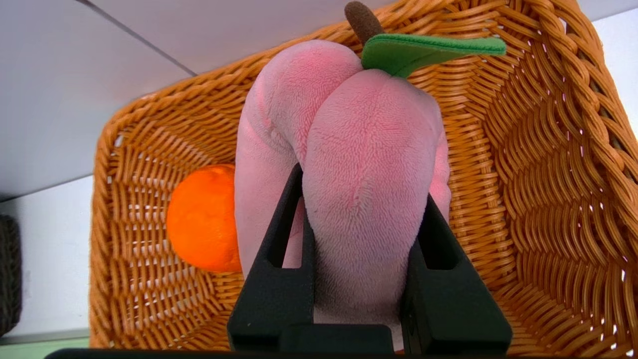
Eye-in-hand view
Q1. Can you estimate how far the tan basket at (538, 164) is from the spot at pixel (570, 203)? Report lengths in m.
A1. Roughly 0.028 m.

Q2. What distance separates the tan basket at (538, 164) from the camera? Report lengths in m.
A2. I'd say 0.168 m.

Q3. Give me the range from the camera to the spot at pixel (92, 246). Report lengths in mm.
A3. The camera is 215 mm from the spot at pixel (92, 246).

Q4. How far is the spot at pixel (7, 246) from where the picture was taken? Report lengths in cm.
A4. I'd estimate 36.5 cm.

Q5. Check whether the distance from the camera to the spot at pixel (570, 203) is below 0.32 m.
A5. yes

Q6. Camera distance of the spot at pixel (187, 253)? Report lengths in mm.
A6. 197 mm.

